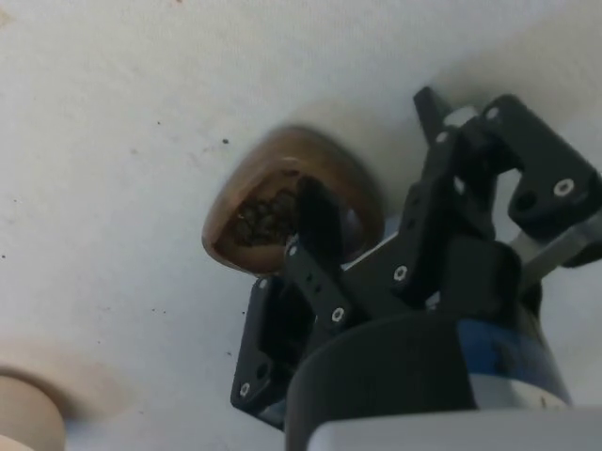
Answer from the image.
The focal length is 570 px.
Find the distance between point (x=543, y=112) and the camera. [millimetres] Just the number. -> 240
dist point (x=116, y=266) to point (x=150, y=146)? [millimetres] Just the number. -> 98
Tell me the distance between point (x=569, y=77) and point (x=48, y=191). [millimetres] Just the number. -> 253
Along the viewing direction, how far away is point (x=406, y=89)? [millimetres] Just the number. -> 239
